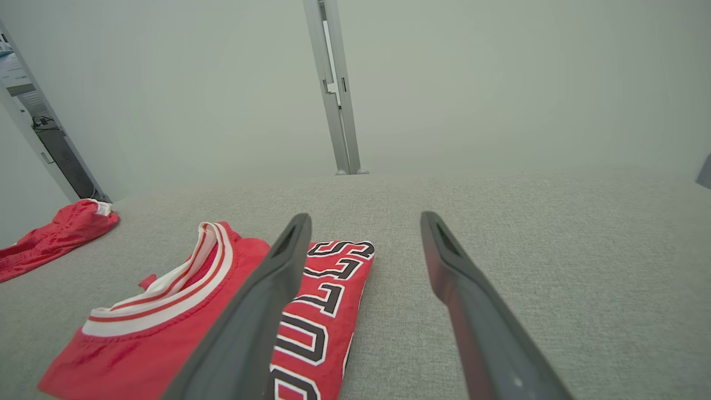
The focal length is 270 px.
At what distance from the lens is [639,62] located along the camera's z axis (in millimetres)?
588

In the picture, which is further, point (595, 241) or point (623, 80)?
point (623, 80)

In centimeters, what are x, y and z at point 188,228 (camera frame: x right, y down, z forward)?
(-24.5, 4.3, 39.8)

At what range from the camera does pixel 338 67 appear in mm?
710

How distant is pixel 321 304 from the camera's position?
0.206 m

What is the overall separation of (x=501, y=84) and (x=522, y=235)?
20.72 inches

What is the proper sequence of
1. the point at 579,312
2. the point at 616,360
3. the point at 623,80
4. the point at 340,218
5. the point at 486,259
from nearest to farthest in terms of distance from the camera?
1. the point at 616,360
2. the point at 579,312
3. the point at 486,259
4. the point at 340,218
5. the point at 623,80

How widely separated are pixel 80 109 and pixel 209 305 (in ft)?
3.684

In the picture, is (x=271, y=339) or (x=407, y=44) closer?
(x=271, y=339)

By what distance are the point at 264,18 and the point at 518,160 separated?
765 millimetres

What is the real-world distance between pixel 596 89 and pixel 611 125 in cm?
10.6

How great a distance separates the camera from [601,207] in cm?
31.0

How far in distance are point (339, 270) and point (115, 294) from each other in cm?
26.8

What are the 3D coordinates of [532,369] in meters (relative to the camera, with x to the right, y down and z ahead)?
(0.036, 0.035, 0.054)

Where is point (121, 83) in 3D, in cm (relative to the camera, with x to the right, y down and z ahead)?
(-72.8, -36.2, 82.6)

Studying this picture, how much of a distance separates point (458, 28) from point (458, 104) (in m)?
0.172

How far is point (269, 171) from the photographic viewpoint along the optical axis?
89.4 cm

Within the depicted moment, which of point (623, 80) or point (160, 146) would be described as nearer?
point (623, 80)

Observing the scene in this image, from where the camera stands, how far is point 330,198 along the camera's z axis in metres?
0.416

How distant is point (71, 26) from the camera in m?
0.756

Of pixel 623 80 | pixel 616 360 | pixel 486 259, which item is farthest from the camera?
pixel 623 80

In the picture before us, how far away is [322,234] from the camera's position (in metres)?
0.332

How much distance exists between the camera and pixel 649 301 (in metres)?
0.201
